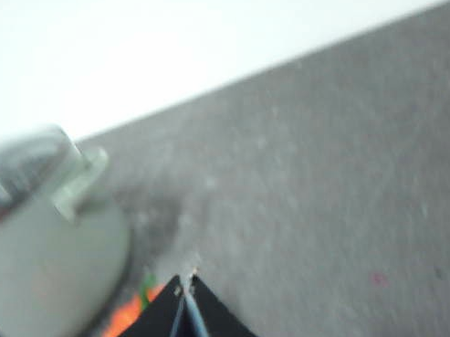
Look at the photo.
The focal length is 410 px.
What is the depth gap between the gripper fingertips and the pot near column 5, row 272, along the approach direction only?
5.8 in
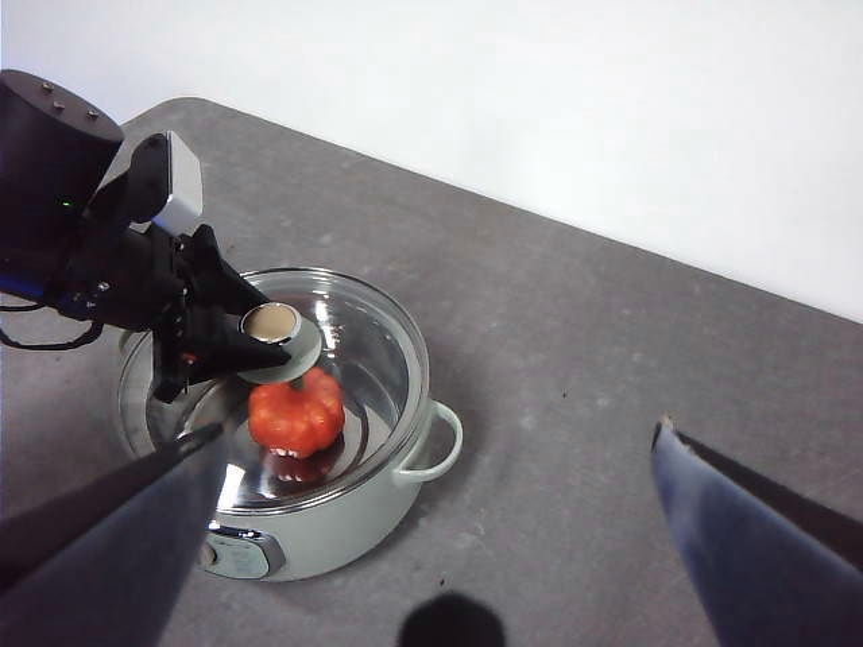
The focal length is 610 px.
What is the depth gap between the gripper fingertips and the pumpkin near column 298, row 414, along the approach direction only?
12.5 in
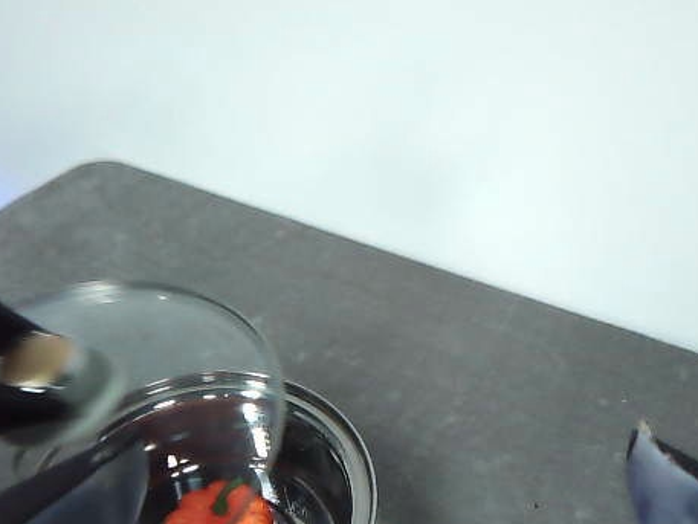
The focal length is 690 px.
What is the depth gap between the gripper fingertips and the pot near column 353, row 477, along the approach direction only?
11.8 in
